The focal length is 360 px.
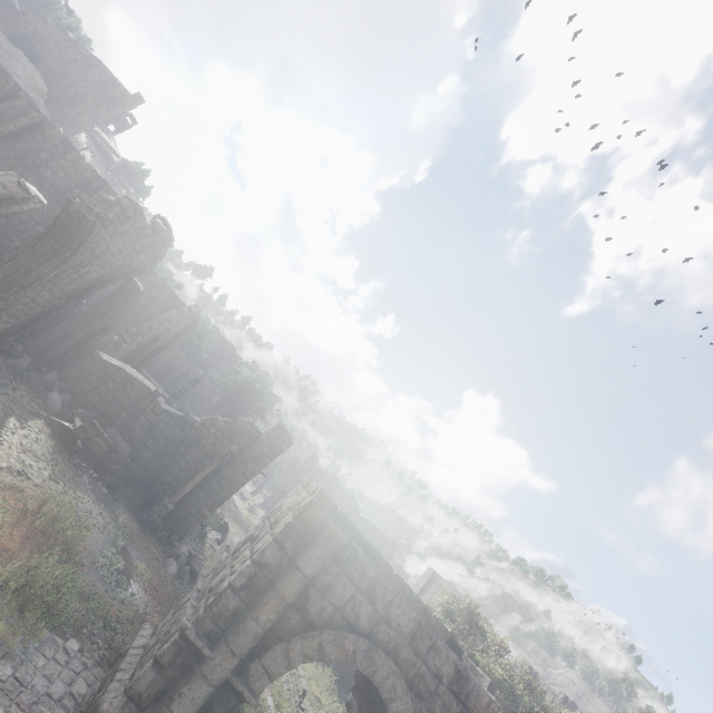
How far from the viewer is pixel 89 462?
13547 mm

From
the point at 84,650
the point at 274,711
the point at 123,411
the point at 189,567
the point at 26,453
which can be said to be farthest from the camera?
the point at 123,411

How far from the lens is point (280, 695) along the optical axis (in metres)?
13.8

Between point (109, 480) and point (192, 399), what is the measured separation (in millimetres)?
32217

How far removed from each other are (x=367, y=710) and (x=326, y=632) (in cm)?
346

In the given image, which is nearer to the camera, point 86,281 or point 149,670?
point 149,670

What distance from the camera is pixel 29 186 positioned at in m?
8.50

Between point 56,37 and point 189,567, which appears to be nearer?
point 189,567

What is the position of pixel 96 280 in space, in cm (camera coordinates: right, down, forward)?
(-973, -285, 1333)

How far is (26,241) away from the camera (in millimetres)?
16141

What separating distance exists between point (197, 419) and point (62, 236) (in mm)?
10170

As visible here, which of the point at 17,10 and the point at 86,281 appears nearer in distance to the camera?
the point at 86,281

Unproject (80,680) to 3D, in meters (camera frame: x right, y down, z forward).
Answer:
(-5.68, 6.67, 7.35)

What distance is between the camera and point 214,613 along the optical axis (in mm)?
7582

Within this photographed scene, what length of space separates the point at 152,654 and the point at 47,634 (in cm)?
224

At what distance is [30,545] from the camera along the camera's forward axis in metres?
8.69

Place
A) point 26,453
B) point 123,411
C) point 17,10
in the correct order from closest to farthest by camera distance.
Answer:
point 26,453 → point 123,411 → point 17,10

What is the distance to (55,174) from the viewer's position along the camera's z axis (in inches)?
674

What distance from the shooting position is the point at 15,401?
12.4 m

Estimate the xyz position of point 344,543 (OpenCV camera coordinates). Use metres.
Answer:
(-0.27, 4.38, 8.38)

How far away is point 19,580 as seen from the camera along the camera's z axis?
7391mm

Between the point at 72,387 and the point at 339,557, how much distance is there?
1509 cm

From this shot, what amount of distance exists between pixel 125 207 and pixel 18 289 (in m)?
3.93
